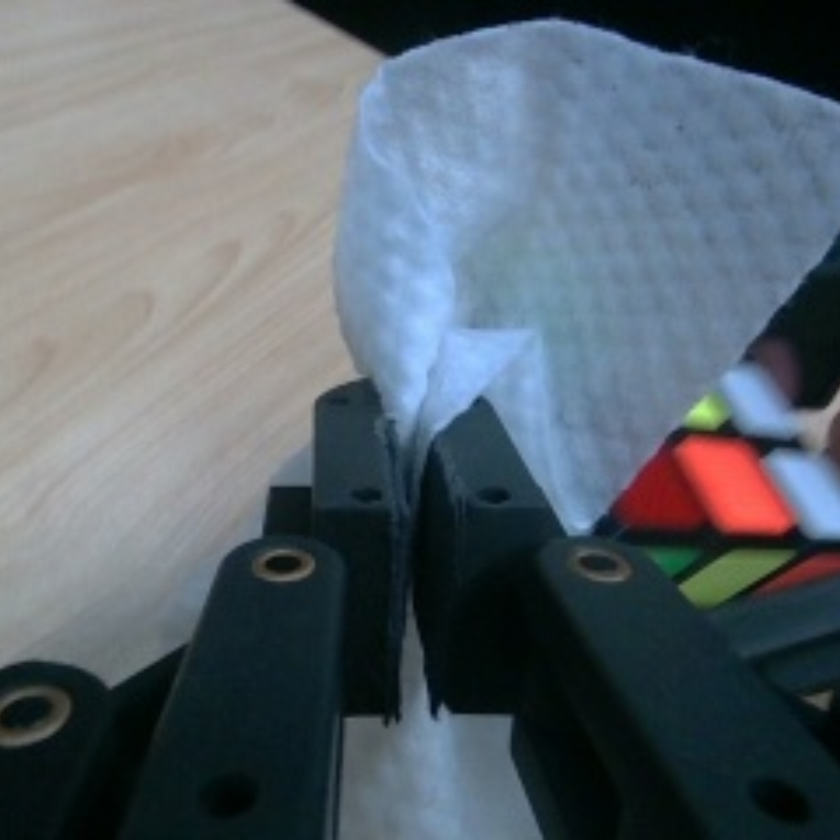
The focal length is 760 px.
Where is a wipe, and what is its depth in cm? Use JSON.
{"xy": [600, 197], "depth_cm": 9.8}
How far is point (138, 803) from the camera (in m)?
0.05
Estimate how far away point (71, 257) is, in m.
0.27
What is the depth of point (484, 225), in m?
0.11
